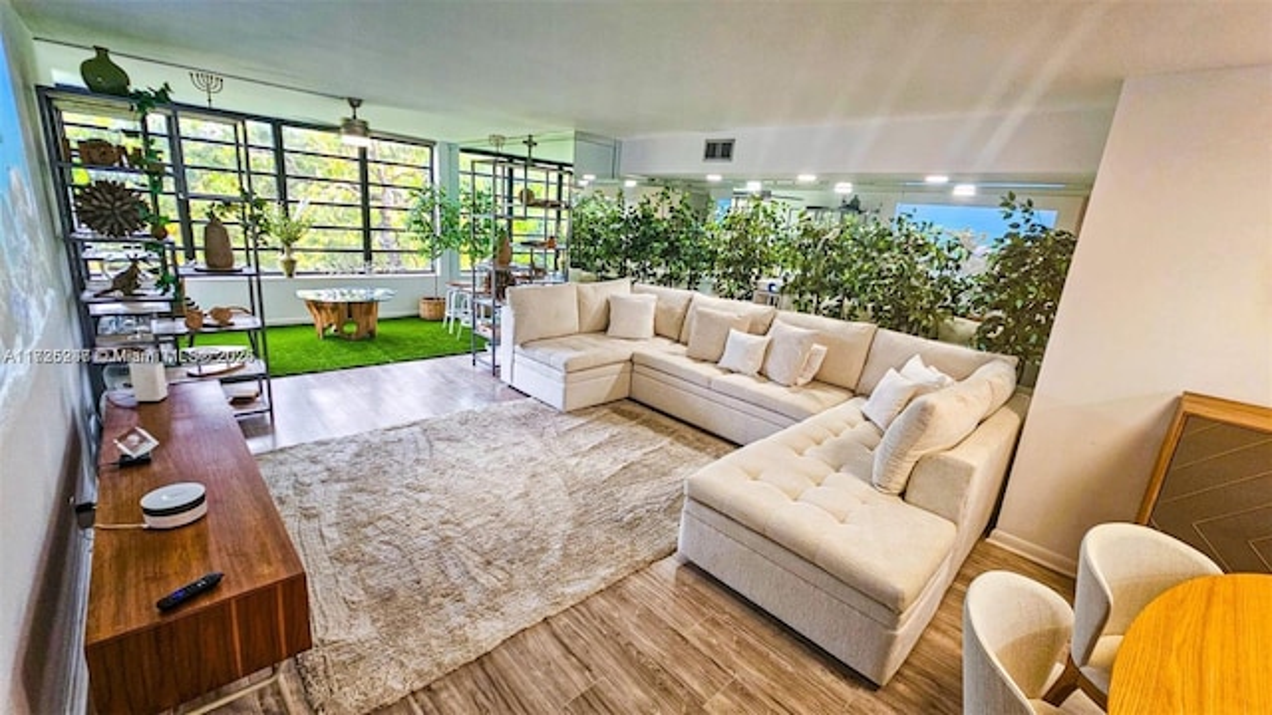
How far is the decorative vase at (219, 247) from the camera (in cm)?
335.4
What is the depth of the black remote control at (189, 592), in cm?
141.1
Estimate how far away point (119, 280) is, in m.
3.066
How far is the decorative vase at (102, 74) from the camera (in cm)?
286.5
